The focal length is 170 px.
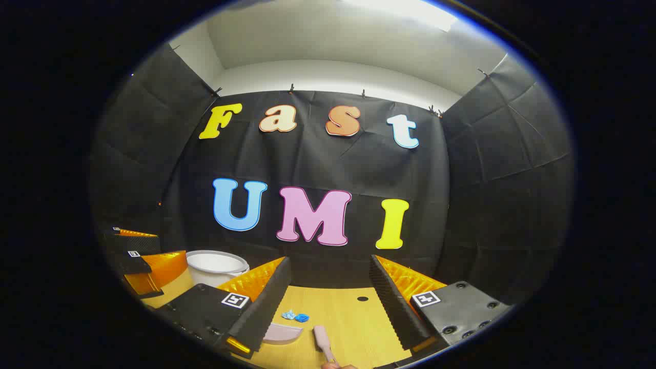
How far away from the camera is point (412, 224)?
74.2 cm

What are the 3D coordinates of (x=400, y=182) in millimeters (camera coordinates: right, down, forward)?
(363, -37, 776)

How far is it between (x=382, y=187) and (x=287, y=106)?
720 millimetres

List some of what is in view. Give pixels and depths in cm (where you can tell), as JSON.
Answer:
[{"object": "pink broom", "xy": [323, 340]}, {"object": "bin", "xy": [215, 266], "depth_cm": 42.9}, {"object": "dustpan", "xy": [282, 332]}, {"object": "trash", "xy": [298, 318]}]

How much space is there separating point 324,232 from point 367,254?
24.3 cm

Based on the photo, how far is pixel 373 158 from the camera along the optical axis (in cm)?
78.4

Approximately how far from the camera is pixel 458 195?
716 millimetres

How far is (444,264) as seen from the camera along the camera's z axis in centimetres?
66.7

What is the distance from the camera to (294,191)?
720 millimetres

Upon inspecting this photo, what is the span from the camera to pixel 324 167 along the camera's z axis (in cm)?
74.9

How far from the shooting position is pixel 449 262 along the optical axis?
637 millimetres

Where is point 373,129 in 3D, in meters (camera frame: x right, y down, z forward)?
(0.246, -0.369, 0.822)

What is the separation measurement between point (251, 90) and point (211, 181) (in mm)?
733

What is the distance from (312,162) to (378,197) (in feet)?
1.186

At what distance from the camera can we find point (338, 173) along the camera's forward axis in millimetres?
752
